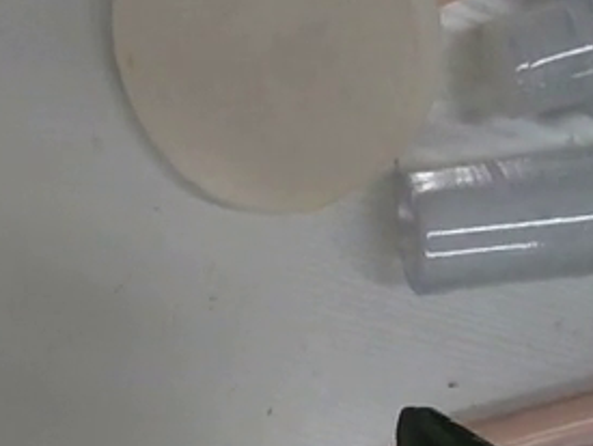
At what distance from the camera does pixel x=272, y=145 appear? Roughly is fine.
Approx. 25 cm.
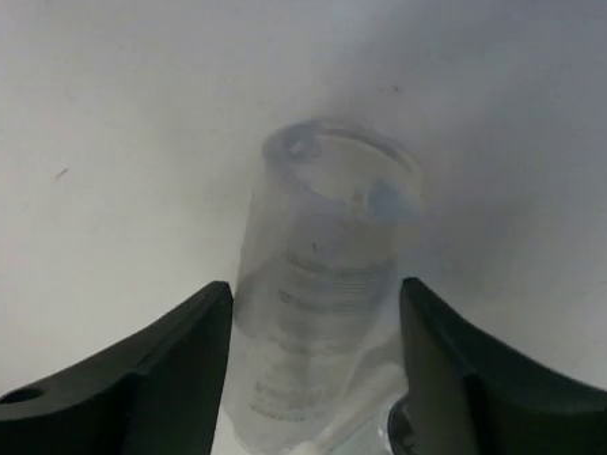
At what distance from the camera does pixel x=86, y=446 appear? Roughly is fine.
Approx. 6 cm.
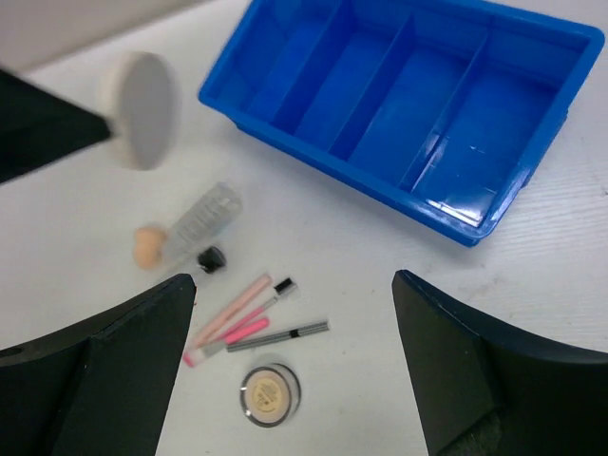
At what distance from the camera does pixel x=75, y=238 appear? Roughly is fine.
Approx. 57 cm.
